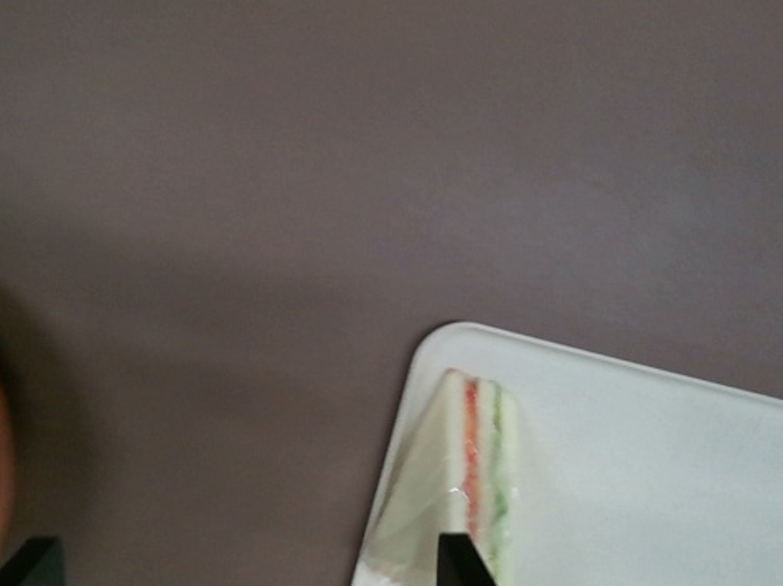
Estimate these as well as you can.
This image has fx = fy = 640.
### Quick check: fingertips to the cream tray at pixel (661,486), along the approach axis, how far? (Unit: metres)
Approximately 0.242 m

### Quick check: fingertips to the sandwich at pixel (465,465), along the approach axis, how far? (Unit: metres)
Approximately 0.249 m

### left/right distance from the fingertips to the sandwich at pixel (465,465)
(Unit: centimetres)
Right: 9.9 cm

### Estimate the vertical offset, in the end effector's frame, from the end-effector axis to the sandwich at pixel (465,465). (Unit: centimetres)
Down: 8.0 cm

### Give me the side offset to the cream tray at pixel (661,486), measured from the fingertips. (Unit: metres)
Right: 0.228 m

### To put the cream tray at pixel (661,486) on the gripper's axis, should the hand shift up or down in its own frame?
Down

